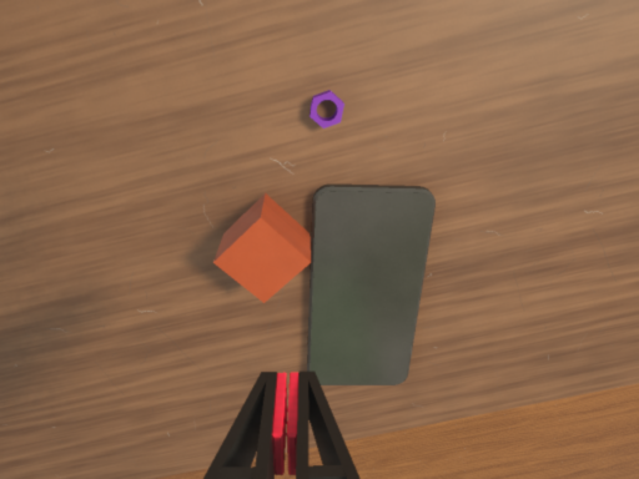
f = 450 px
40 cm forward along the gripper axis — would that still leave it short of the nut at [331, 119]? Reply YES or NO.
NO
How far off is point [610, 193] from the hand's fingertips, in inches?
It's 9.7 in.
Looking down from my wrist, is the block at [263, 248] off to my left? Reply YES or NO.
YES
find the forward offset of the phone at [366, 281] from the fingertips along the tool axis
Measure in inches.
6.2 in more.
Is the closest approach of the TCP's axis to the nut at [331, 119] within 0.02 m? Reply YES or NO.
NO
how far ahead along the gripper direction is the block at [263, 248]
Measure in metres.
0.127 m more.
